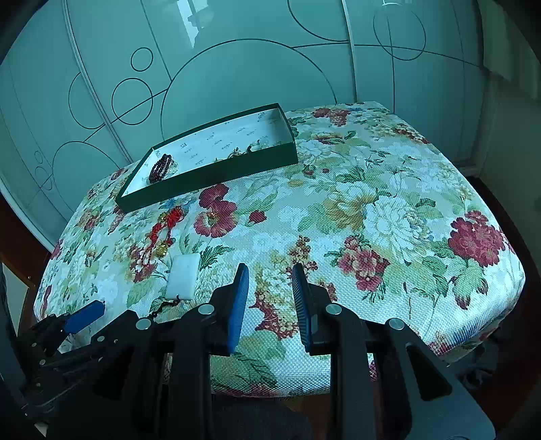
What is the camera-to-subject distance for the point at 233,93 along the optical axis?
45.6 cm

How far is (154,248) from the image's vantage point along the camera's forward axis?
0.798 feet

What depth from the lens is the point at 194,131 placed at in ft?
1.436

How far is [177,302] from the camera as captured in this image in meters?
0.183

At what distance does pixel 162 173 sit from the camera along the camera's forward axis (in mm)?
342

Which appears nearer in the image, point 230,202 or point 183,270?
point 183,270

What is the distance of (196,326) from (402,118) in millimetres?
753

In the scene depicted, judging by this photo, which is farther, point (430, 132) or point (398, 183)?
point (430, 132)

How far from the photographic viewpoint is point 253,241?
217mm

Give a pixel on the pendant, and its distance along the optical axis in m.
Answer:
[183, 276], 0.199 m

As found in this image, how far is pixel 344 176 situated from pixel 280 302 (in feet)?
0.575

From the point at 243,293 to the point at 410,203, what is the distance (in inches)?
8.19

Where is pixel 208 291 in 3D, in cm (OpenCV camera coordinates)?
(-6.0, 7.0, 18.6)

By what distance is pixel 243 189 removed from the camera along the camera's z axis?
0.280 meters

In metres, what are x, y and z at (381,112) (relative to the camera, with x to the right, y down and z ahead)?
(0.243, -0.230, 0.367)

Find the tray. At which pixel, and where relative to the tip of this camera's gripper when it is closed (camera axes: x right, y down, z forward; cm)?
[216, 171], offset (-7.9, -10.4, 15.9)

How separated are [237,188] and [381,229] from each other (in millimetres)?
193

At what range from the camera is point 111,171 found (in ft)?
1.913

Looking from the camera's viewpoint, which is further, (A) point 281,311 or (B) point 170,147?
(B) point 170,147
